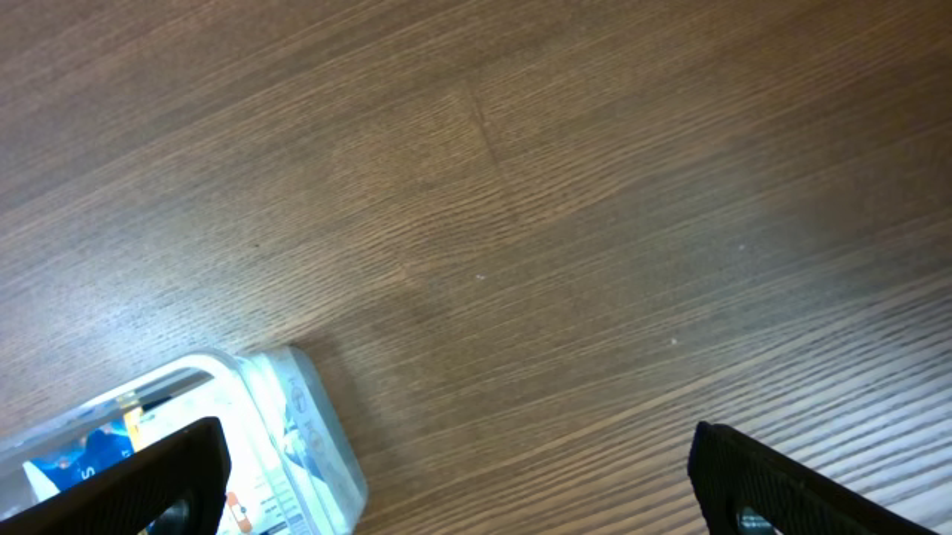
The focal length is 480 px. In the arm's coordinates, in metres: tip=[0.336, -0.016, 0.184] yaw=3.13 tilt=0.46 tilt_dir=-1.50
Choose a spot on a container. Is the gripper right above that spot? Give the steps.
Container: at (295, 480)
Going straight down, the gripper lands at: (486, 333)
Offset right in the picture: about -0.099 m
Offset up in the picture: about -0.073 m
Picture right, in the arm's axes = (cos(yaw), sin(yaw)) = (cos(3.13), sin(3.13)) = (-1.000, 0.012)
Picture up, in the arm's axes = (-sin(yaw), cos(yaw)) = (-0.012, -1.000)
Move = offset right * picture right + offset up * picture up = -0.099 * (-1.000, 0.012) + (-0.073) * (-0.012, -1.000) = (0.100, 0.072) m
New position = tip + move = (0.336, -0.016) + (0.100, 0.072) = (0.436, 0.056) m
Length of the move = sqrt(0.100^2 + 0.072^2) = 0.123 m
Lined up (within 0.02 m)? 0.123 >= 0.02, so no
